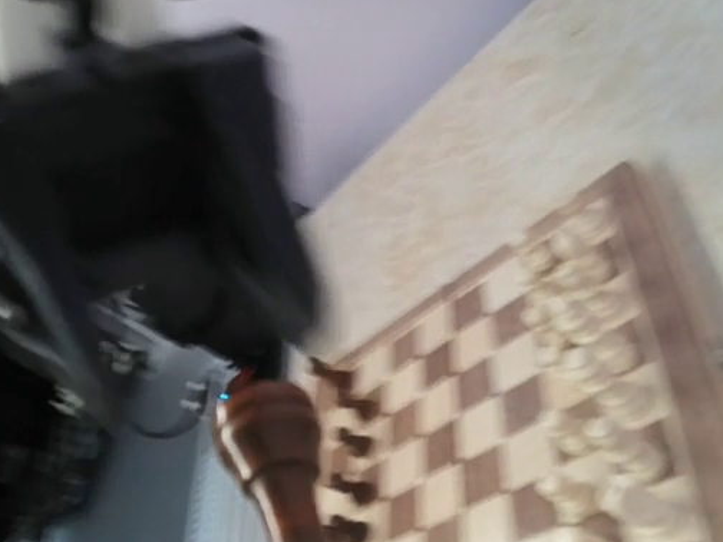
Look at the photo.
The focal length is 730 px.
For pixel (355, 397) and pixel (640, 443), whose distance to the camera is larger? Pixel (355, 397)
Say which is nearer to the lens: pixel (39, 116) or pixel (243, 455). Pixel (243, 455)
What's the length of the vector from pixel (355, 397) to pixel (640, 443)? 24.5 cm
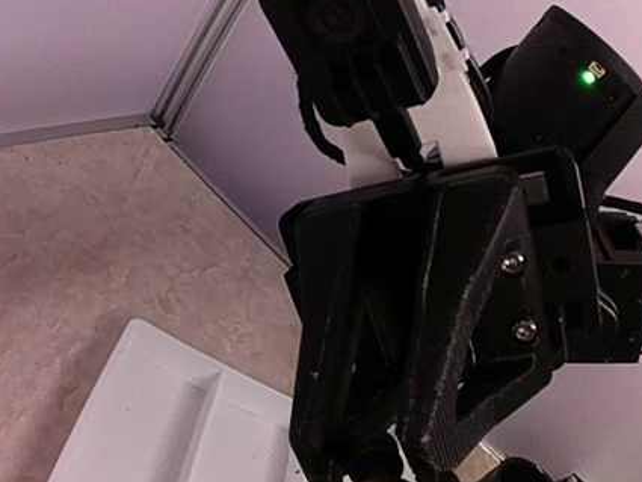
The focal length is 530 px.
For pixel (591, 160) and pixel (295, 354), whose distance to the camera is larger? Pixel (295, 354)
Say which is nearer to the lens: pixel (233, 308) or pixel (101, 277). Pixel (101, 277)
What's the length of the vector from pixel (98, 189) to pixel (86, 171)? 2.8 cm
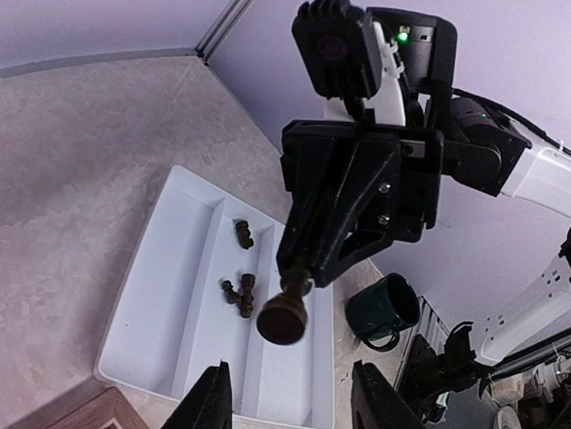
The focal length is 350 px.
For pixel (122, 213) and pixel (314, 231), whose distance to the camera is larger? Pixel (122, 213)
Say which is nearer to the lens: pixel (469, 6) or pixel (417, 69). Pixel (417, 69)
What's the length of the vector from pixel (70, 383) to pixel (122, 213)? 19.8 cm
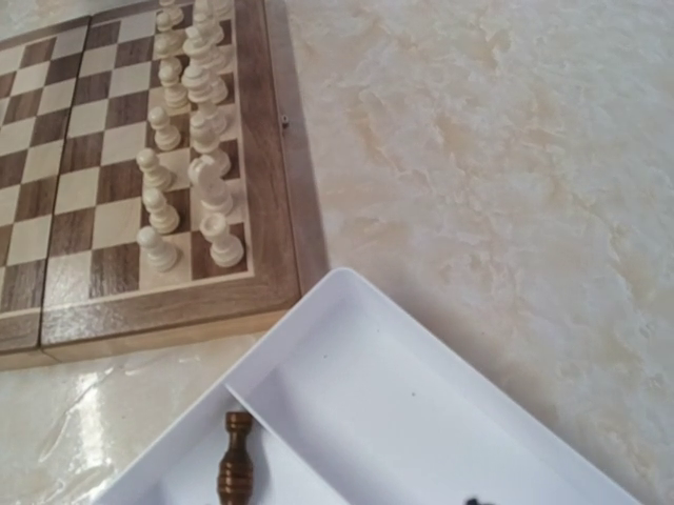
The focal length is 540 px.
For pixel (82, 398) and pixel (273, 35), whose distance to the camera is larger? Pixel (273, 35)
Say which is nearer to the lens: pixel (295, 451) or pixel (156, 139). Pixel (295, 451)
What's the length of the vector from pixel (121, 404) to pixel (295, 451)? 9.9 cm
